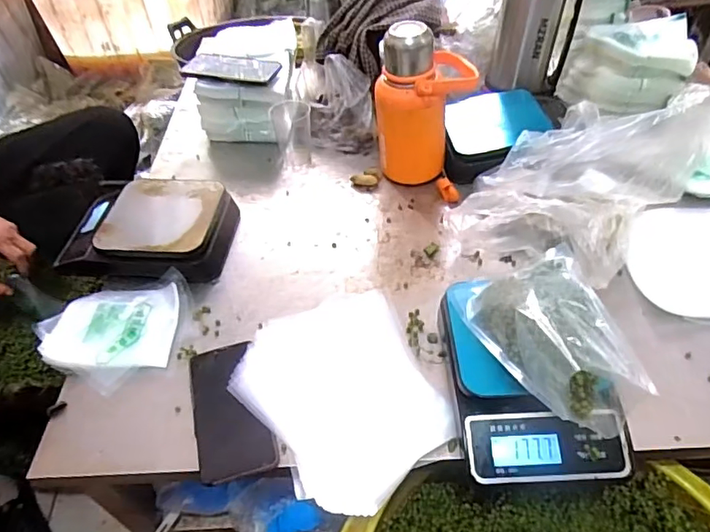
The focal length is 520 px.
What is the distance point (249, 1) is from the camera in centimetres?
207.2

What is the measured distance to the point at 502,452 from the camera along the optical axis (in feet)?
1.588

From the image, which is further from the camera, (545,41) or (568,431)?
(545,41)

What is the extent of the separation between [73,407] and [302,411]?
0.248 metres

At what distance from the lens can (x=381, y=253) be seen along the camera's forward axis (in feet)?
2.318

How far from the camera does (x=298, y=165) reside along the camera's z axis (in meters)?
0.870

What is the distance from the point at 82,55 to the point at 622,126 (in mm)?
1774

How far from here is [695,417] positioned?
517mm

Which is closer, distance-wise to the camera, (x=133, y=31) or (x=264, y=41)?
(x=264, y=41)

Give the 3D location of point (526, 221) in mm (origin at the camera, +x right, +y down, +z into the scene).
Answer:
(224, -59, 683)

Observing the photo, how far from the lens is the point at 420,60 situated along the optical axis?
0.688 m

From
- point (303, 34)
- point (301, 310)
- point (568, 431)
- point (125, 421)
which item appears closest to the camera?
point (568, 431)

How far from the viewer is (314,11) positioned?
0.964m

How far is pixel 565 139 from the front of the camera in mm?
710

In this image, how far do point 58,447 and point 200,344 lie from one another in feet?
0.563

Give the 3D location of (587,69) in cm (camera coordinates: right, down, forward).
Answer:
(39.2, -33.1, 88.2)

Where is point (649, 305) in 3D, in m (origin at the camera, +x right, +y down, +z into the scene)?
(0.346, 0.047, 0.615)

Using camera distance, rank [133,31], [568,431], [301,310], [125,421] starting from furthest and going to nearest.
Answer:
[133,31], [301,310], [125,421], [568,431]

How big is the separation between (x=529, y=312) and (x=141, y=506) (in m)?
0.546

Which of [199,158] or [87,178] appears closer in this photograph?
[199,158]

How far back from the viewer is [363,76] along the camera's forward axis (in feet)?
2.814

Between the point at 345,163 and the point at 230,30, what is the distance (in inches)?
16.09

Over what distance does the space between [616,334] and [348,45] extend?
2.077 ft
